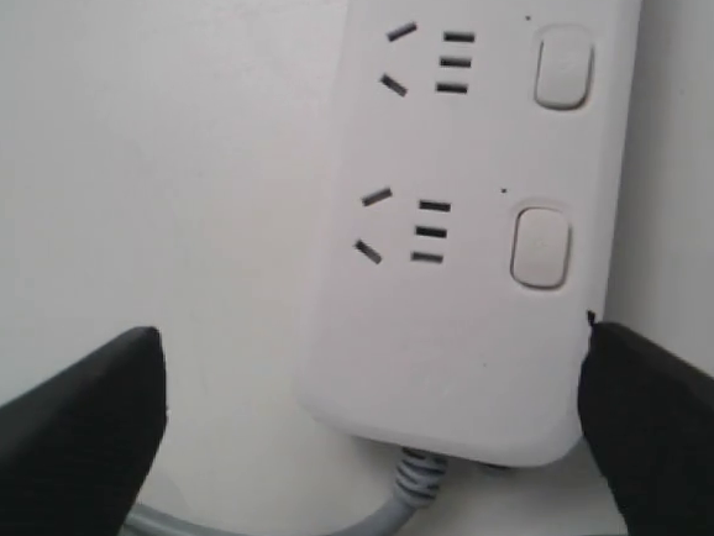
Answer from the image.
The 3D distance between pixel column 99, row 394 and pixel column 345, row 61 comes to 9.4 cm.
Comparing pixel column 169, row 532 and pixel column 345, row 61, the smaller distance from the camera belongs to pixel column 345, row 61.
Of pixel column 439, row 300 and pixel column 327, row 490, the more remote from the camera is pixel column 327, row 490.
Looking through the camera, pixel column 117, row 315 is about 19.0 cm away.
